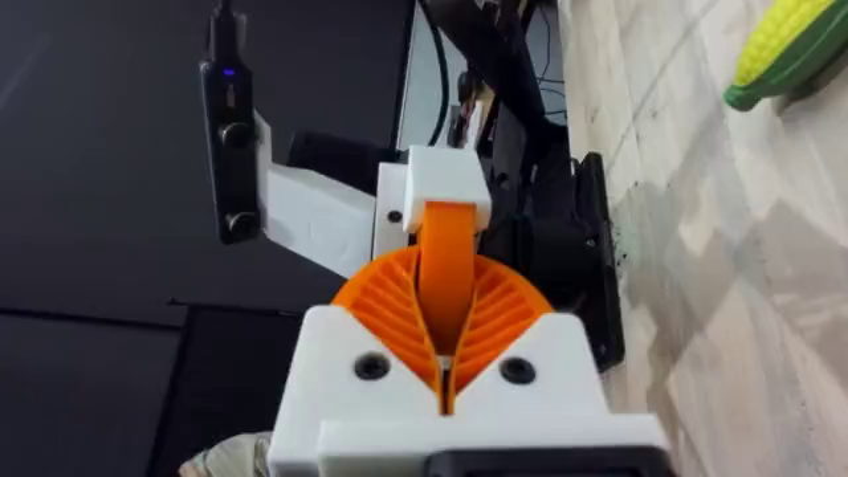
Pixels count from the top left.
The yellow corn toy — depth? about 0.206 meters
